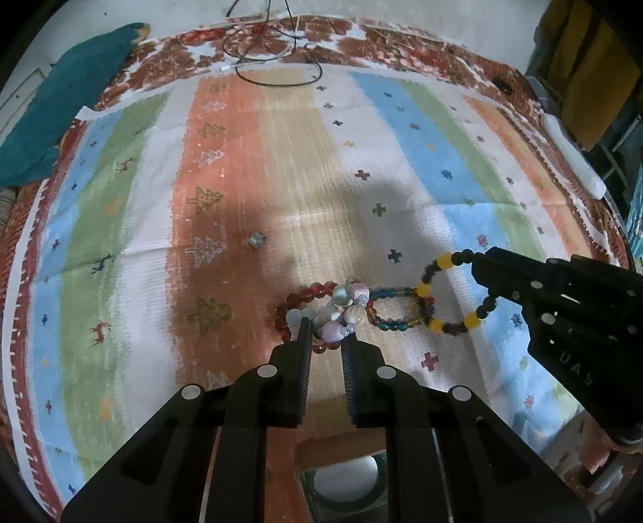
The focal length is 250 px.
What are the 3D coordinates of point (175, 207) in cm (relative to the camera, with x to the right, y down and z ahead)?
(-17.1, -6.6, 23.7)

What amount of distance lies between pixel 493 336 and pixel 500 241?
143 mm

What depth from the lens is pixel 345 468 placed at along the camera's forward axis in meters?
0.160

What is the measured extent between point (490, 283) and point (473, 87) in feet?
2.742

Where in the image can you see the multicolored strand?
(392, 309)

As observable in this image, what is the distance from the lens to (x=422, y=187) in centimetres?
29.9

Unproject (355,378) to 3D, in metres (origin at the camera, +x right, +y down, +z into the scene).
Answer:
(0.010, 0.038, 0.077)

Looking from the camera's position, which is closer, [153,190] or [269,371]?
[269,371]

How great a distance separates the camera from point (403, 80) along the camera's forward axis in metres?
0.458

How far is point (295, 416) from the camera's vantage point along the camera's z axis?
65mm

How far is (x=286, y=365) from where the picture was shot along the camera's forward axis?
86 millimetres

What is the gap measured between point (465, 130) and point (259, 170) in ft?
1.417

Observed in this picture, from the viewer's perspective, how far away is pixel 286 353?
0.093m

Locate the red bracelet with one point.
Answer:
[305,297]

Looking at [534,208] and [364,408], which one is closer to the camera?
[364,408]

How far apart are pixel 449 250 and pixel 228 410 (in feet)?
0.905

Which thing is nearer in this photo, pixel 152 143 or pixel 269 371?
pixel 269 371

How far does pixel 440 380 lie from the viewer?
20.6 cm

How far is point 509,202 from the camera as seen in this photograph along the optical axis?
0.333 meters
